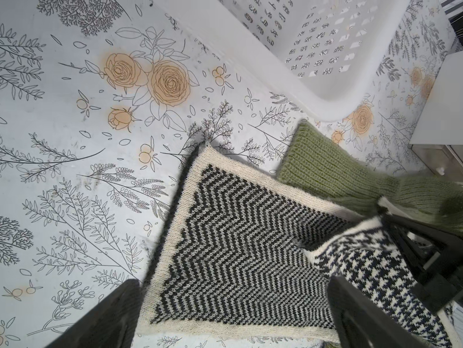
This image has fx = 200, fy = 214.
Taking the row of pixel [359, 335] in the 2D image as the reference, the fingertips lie above it.
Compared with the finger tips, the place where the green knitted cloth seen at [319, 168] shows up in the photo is higher.
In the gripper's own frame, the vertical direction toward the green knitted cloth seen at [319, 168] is down.
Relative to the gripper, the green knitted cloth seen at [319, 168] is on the right.
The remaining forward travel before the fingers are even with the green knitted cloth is 18.4cm.
